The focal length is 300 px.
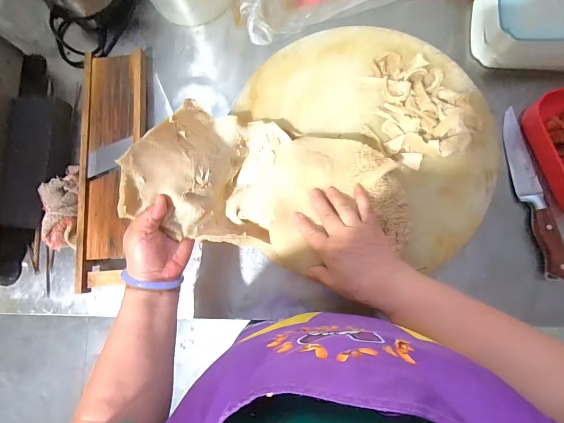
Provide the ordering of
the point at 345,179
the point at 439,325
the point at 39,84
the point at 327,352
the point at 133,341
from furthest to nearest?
the point at 39,84 > the point at 345,179 > the point at 133,341 > the point at 439,325 > the point at 327,352

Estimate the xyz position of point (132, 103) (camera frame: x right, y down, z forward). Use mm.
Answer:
(-253, -182, 503)

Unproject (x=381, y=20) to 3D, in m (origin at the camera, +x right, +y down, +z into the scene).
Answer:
(0.176, -0.337, 0.527)

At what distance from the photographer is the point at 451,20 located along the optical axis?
0.545 metres

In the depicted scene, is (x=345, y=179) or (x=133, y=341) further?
(x=345, y=179)

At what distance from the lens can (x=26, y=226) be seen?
0.526 m

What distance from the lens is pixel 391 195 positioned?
39.5 cm

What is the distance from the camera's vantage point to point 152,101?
21.17 inches

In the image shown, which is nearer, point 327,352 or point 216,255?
point 327,352

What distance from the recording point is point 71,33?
0.580 metres

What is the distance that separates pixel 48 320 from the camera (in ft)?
4.624

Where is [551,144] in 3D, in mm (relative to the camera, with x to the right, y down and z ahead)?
(394, -98, 436)

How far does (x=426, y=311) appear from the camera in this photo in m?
0.296

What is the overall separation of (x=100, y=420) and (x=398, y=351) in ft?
0.949

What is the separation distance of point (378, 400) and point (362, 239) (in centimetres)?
22.1

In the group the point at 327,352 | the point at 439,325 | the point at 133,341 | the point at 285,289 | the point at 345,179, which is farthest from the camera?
the point at 285,289

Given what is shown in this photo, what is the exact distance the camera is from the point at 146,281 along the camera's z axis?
34.9 cm

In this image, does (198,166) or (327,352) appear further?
(198,166)

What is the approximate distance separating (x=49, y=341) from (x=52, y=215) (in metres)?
1.374

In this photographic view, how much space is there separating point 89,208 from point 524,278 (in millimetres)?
678

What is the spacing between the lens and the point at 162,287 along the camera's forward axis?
361 millimetres

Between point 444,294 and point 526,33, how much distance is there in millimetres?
455

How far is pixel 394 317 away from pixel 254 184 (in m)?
0.253
